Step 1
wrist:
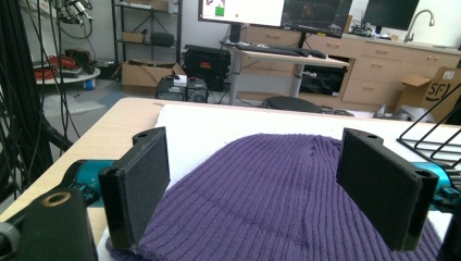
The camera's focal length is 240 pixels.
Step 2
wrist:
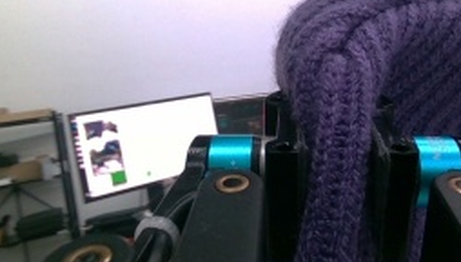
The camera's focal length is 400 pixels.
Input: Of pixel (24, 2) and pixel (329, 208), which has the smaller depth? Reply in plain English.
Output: That would be pixel (329, 208).
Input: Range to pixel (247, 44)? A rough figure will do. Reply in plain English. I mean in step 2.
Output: 3.3 meters, roughly.
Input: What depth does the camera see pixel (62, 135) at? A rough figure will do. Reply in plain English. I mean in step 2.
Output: Estimated at 2.9 meters.
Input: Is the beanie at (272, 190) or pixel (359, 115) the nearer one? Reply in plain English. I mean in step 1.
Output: Should be the beanie at (272, 190).
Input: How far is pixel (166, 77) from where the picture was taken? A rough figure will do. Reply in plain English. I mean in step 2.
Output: Maybe 3.2 meters.
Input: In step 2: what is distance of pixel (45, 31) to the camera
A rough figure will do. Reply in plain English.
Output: It's 3.0 meters away.
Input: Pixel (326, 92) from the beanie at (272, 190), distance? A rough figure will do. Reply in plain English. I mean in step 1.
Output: I'd say 2.9 meters.
